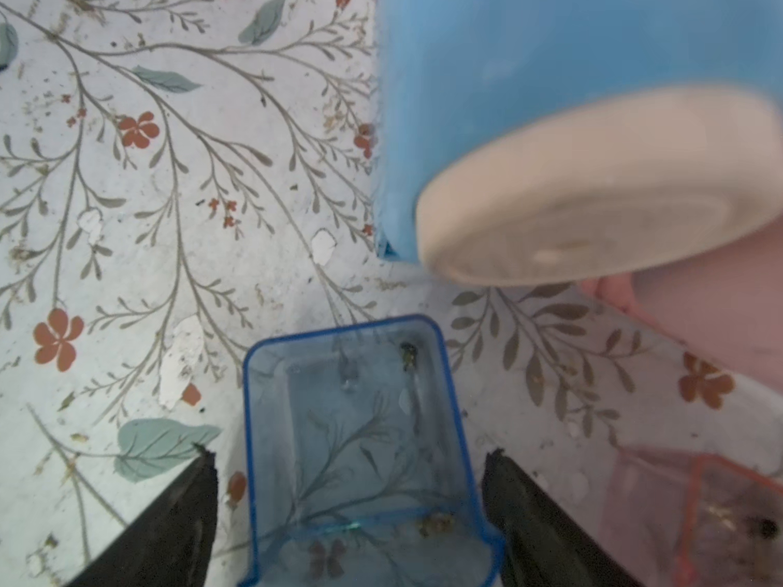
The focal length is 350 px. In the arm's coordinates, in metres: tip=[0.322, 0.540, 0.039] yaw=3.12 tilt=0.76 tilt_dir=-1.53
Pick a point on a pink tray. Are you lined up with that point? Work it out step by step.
Pink tray: at (748, 509)
Spot straight below the gripper: (356, 472)
Error right in the image ≈ 0.111 m
Error up in the image ≈ -0.008 m
Image right, in the arm's axes = (cos(yaw), sin(yaw)) = (cos(3.12), sin(3.12)) = (-1.000, 0.022)
Image up, in the arm's axes = (-sin(yaw), cos(yaw)) = (-0.022, -1.000)
Move = error right × image right + error up × image up = 0.111 × (-1.000, 0.022) + (-0.008) × (-0.022, -1.000) = (-0.111, 0.010) m
Goal = tip + move = (0.322, 0.540) + (-0.111, 0.010) = (0.211, 0.550) m
Distance to move = √((-0.111)² + 0.010²) = 0.111 m
Lined up (within 0.02 m)? 0.111 ≥ 0.02, so no
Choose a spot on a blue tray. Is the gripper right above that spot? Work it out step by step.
Blue tray: at (344, 396)
Spot straight below the gripper: (356, 472)
Error right in the image ≈ -0.003 m
Error up in the image ≈ 0.021 m
Image right, in the arm's axes = (cos(yaw), sin(yaw)) = (cos(3.12), sin(3.12)) = (-1.000, 0.022)
Image up, in the arm's axes = (-sin(yaw), cos(yaw)) = (-0.022, -1.000)
Move = error right × image right + error up × image up = -0.003 × (-1.000, 0.022) + 0.021 × (-0.022, -1.000) = (0.003, -0.021) m
Goal = tip + move = (0.322, 0.540) + (0.003, -0.021) = (0.325, 0.519) m
Distance to move = √(0.003² + (-0.021)²) = 0.021 m
Lined up (within 0.02 m)? 0.021 ≥ 0.02, so no
